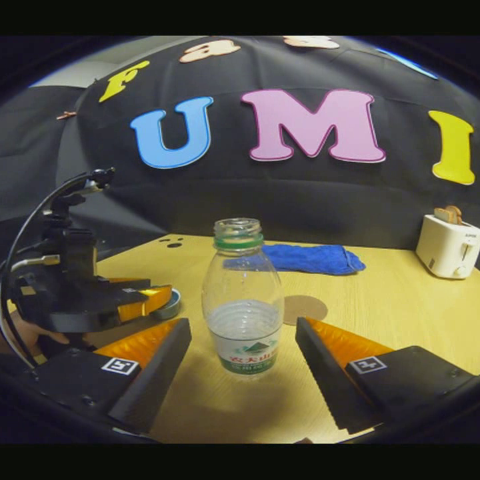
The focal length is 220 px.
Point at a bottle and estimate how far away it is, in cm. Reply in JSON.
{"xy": [243, 292], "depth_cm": 16.7}
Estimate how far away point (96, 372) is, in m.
0.07
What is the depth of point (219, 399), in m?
0.21
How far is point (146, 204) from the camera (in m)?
0.80
